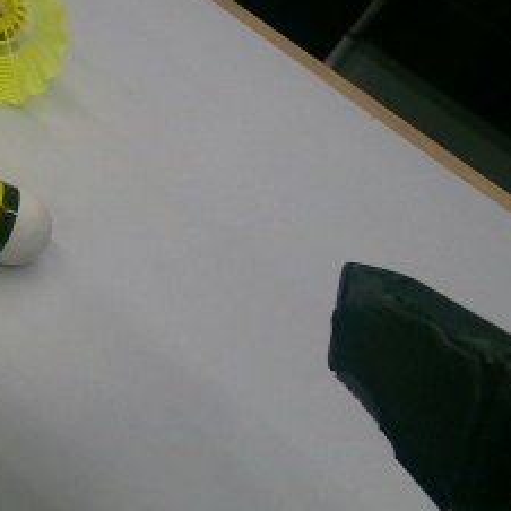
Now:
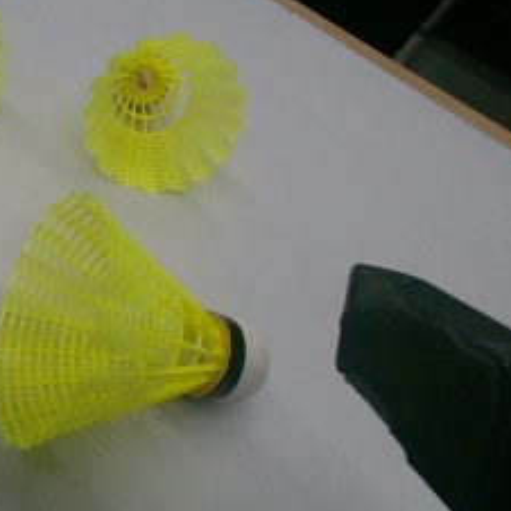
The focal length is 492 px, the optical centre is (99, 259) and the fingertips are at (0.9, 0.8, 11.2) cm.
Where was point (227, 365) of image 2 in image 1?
out of view
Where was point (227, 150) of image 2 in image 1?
[58, 65]
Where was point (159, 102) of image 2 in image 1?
[13, 30]
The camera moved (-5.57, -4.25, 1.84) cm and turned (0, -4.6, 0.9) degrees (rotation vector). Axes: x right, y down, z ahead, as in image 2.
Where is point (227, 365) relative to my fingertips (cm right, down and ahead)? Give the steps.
Same point in image 1: out of view, so can't triangulate
Estimated depth ≈ 13.8 cm
Right of the camera = (x − centre x) × depth ÷ focal length = (227 − 99) × 13.8 ÷ 492 = 3.6 cm
Down from the camera = (y − centre y) × depth ÷ focal length = (365 − 259) × 13.8 ÷ 492 = 3.0 cm
Offset = (right, down, depth) − fingertips = (3.6, 3.0, 13.8) − (0.9, 0.8, 11.2) = (2.7, 2.2, 2.6) cm
Between the fingers? no
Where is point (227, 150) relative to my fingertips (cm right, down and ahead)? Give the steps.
Same point in image 1: (58, 65)
Lens distortion: small
Corrected for the turn = (58, 65) rotated by (0, 4.6, -0.9) degrees = (95, 66)
Parallax in x = 95 − 227 = -132 px
Pixels from centre = 95 − 99 = -4 px
Depth = (focal length × move right − pixels from centre × move ahead) ÷ parallax = (492 × (-5.57) − (-4) × 1.84) ÷ (-132) = (-2740.44 − (-7.36)) ÷ (-132) = -2733.08 ÷ (-132) = 20.7 cm
Right of the camera = (x − centre x) × depth ÷ focal length = (227 − 99) × 20.7 ÷ 492 = 5.4 cm
Down from the camera = (y − centre y) × depth ÷ focal length = (150 − 259) × 20.7 ÷ 492 = -4.6 cm
Offset = (right, down, depth) − fingertips = (5.4, -4.6, 20.7) − (0.9, 0.8, 11.2) = (4.5, -5.4, 9.5) cm
Between the fingers? no
